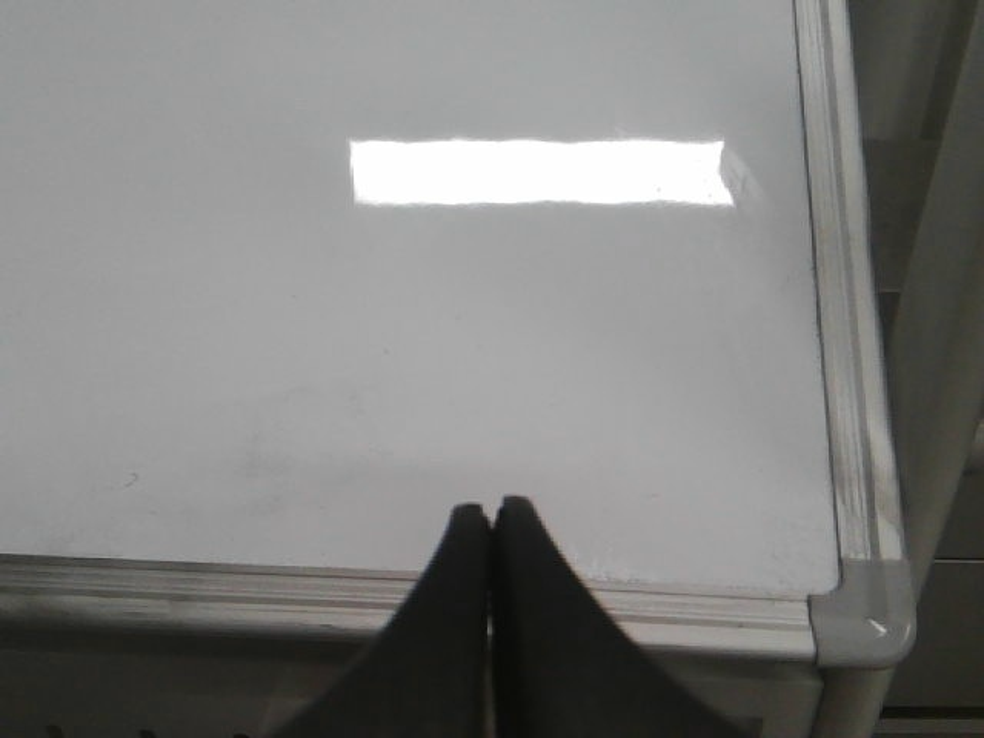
| the whiteboard at x=268, y=362 forward offset from the gripper tips along the approach axis | 142 millimeters |
| the whiteboard at x=268, y=362 left or right of hand | left |
